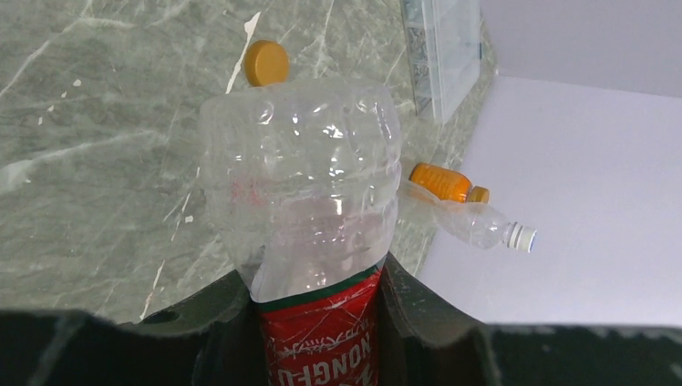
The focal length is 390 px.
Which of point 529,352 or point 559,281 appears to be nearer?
point 529,352

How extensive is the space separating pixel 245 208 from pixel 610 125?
0.85 metres

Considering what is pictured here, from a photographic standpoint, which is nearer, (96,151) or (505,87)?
(96,151)

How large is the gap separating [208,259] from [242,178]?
28.1cm

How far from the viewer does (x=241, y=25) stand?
308 millimetres

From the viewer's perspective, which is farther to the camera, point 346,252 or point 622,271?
point 622,271

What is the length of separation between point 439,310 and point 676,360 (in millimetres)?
51

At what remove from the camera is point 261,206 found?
0.09m

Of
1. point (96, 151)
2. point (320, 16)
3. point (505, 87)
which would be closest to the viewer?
point (96, 151)

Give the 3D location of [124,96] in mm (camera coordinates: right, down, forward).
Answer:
(-140, -62, 255)

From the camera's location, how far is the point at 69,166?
0.24m

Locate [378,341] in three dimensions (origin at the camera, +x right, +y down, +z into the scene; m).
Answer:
(0.010, 0.039, 0.102)

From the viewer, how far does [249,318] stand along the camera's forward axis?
0.279ft

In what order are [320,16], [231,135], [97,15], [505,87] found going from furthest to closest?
1. [505,87]
2. [320,16]
3. [97,15]
4. [231,135]

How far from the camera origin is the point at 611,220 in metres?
0.71

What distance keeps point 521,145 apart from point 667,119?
0.25 metres

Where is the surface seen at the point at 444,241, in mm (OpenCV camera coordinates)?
(226, 106, 854)

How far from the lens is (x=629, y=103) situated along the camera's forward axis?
2.405 ft

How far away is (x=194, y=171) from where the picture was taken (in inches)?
12.32

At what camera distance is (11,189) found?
0.22 metres

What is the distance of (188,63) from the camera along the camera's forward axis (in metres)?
0.28

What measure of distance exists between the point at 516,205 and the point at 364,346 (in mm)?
777

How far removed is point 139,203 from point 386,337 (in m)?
0.25
